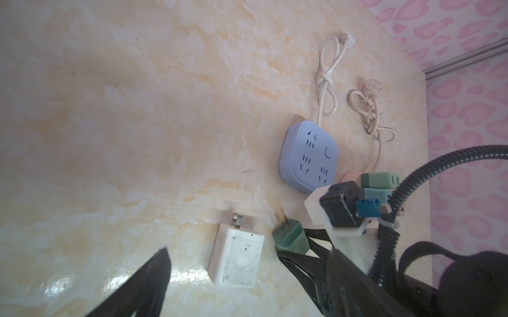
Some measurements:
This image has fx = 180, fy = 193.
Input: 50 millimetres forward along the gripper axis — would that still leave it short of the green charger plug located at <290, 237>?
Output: Yes
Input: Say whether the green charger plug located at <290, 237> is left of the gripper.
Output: No
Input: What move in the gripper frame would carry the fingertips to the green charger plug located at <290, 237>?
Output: Right by 62 millimetres, down by 115 millimetres and forward by 113 millimetres
